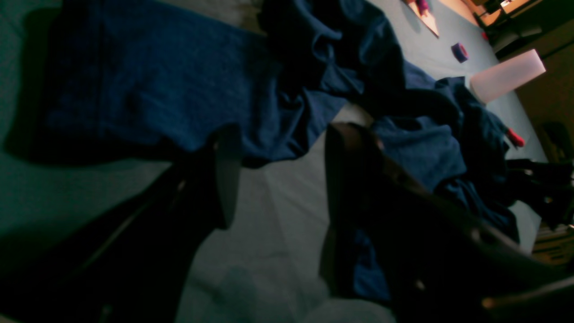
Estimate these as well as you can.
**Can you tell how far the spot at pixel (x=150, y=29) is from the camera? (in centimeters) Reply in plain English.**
From where the picture was taken, the spot at pixel (x=150, y=29) is about 15.1 cm away.

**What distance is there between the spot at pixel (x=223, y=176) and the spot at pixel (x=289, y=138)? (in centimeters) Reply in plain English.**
The distance of the spot at pixel (x=223, y=176) from the spot at pixel (x=289, y=138) is about 10.7 cm.

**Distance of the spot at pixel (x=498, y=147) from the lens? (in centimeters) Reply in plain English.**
The camera is separated from the spot at pixel (x=498, y=147) by 31.7 cm.

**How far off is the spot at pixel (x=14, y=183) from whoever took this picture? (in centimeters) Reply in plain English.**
In this image, the depth of the spot at pixel (x=14, y=183) is roughly 10.1 cm.

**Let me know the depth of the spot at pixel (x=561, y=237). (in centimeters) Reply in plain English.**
The distance between the lens and the spot at pixel (x=561, y=237) is 67.2 cm.

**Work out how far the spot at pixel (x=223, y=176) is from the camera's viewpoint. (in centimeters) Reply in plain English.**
Seen from the camera, the spot at pixel (x=223, y=176) lies at a depth of 9.3 cm.

